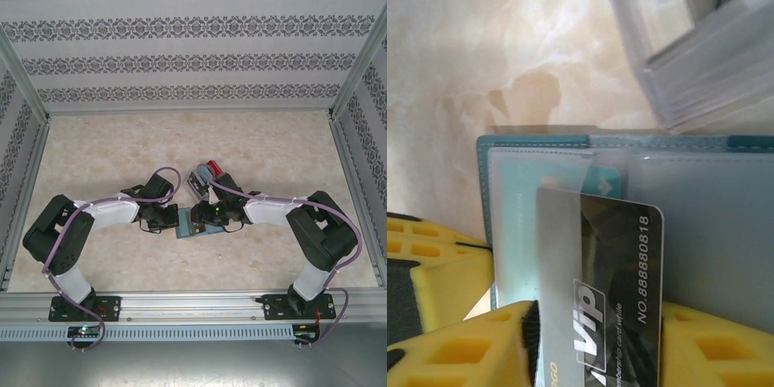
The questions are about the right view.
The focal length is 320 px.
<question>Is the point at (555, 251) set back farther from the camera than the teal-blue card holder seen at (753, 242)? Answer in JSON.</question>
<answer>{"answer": true}</answer>
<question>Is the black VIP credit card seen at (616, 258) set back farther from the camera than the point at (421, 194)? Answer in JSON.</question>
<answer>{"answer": false}</answer>
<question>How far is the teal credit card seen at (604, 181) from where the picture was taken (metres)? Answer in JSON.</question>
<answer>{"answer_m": 0.096}</answer>
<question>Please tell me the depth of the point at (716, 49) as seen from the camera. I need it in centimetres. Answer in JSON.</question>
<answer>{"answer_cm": 7.8}</answer>
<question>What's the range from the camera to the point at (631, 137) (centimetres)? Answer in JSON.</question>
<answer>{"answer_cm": 9.6}</answer>
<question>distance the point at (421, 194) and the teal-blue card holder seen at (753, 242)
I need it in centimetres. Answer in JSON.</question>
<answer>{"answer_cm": 17.3}</answer>
